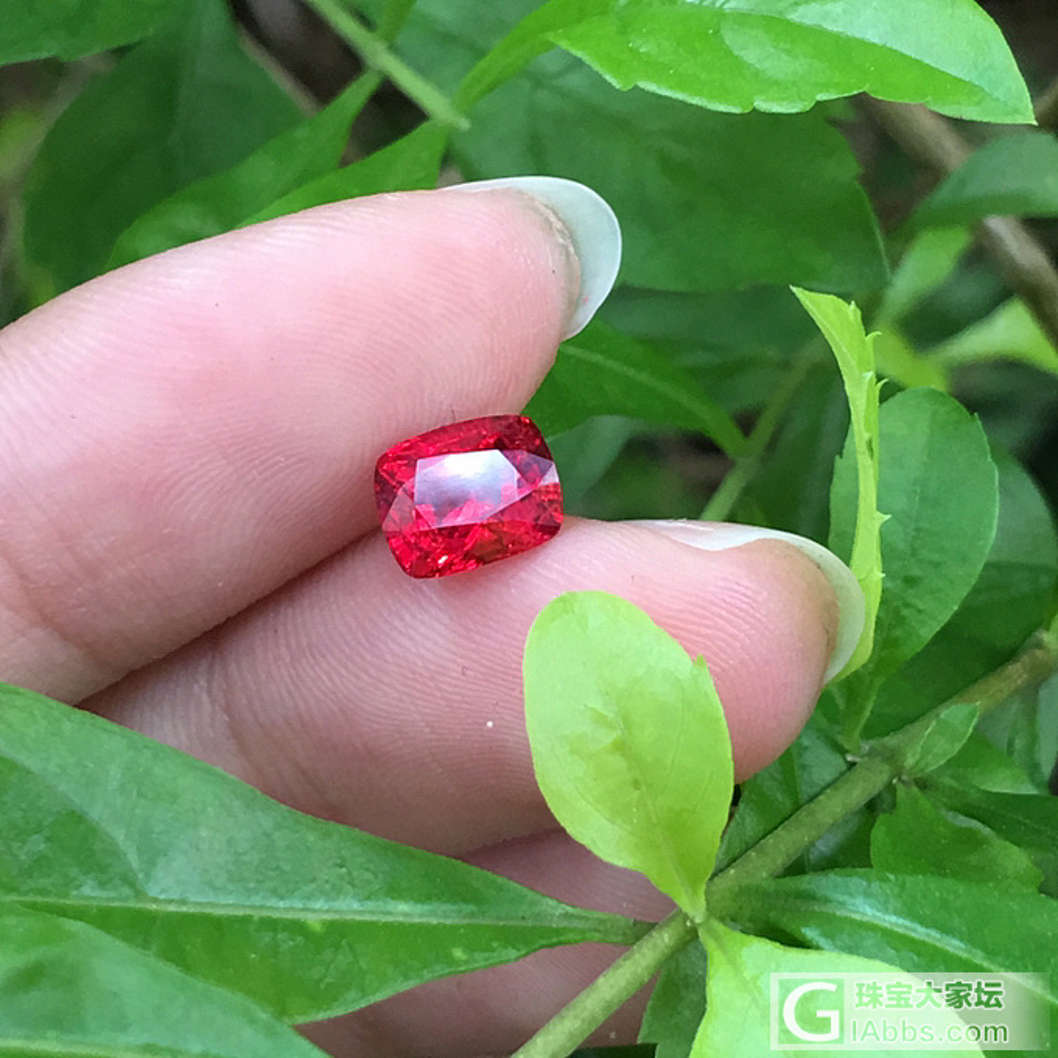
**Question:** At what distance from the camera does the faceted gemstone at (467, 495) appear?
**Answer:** 8.2 centimeters.

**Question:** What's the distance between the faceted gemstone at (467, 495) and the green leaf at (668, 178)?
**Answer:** 2.5 centimeters.

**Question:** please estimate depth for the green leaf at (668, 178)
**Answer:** 9.6 centimeters.

